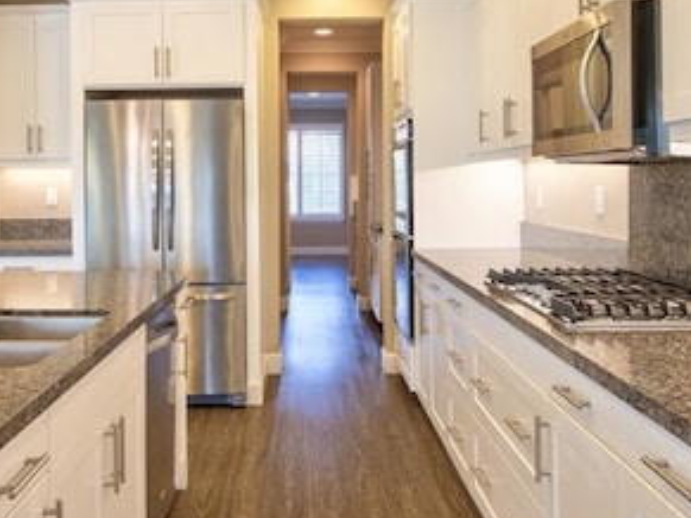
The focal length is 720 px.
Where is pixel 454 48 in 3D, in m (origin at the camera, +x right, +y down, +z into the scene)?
(0.61, -1.19, 4.01)

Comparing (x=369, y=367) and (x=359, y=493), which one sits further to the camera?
(x=369, y=367)

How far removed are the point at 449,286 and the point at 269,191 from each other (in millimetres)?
2092

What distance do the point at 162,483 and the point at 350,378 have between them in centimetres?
231

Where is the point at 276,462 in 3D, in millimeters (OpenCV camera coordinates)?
(-328, 926, 3454)

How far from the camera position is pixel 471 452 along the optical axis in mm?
2829

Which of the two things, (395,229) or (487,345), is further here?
(395,229)

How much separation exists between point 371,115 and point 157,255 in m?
2.98

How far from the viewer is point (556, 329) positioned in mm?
1888

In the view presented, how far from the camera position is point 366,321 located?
6.83m

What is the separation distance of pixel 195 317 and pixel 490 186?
71.8 inches

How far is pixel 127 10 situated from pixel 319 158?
819 cm

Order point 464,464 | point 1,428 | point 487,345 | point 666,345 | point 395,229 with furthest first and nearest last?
point 395,229 → point 464,464 → point 487,345 → point 666,345 → point 1,428

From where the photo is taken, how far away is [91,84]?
4.03m

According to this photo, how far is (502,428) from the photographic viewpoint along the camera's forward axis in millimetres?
2333

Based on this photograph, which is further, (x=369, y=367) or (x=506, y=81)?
(x=369, y=367)

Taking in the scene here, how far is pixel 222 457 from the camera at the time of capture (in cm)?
350

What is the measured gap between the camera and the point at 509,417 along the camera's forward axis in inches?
88.1

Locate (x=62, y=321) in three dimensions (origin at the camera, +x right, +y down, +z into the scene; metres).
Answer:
(-0.85, 0.18, 2.14)

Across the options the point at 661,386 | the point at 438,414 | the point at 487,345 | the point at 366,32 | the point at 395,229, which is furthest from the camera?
the point at 366,32

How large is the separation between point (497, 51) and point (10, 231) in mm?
3255

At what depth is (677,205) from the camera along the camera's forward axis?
7.68 ft

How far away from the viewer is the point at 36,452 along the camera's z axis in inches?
53.6
